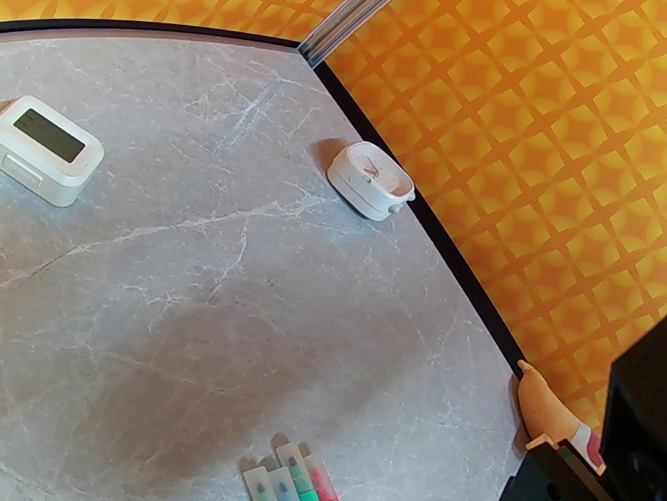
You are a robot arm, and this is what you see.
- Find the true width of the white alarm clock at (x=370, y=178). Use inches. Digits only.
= 3.7
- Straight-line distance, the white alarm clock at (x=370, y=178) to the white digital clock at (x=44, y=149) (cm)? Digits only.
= 33.8
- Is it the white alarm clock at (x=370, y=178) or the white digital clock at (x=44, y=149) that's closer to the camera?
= white digital clock
